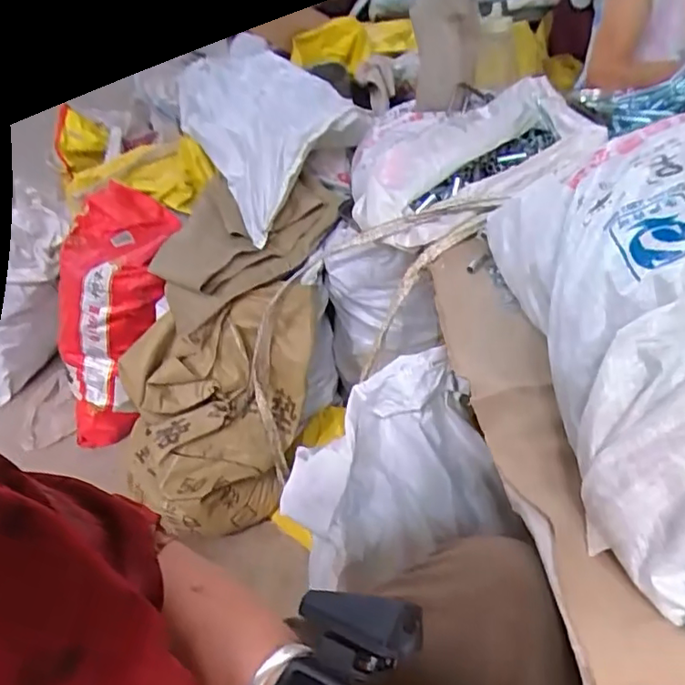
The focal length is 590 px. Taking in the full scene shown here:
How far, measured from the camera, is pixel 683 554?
36.6 centimetres

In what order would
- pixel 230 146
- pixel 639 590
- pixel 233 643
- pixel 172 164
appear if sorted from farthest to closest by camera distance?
pixel 172 164 → pixel 230 146 → pixel 639 590 → pixel 233 643

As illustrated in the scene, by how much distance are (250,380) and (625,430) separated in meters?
0.72

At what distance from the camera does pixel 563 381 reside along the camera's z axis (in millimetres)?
462

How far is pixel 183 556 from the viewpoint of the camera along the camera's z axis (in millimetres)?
389

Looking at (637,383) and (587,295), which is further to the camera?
(587,295)

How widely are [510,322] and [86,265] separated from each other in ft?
2.54

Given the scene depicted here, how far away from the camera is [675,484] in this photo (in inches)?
14.22

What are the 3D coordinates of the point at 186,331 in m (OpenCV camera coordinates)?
(-0.257, -0.019, 0.978)

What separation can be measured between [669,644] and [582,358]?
7.38 inches

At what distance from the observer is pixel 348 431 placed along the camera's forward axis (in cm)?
76.5

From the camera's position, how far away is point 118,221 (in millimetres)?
1119

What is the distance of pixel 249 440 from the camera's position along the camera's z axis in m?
1.01

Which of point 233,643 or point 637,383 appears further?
point 637,383

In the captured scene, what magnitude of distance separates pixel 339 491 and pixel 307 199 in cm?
59.2

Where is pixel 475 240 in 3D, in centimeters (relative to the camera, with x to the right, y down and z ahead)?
(17.8, -13.6, 79.5)

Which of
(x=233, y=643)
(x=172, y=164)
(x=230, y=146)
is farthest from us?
(x=172, y=164)

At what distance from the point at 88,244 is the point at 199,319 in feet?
1.07

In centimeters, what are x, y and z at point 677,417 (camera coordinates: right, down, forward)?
(21.1, 4.7, 37.5)

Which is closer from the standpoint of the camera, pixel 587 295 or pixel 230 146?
pixel 587 295

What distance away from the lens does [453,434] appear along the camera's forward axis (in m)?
0.79

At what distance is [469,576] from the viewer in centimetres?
42.9

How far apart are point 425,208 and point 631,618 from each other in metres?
0.59
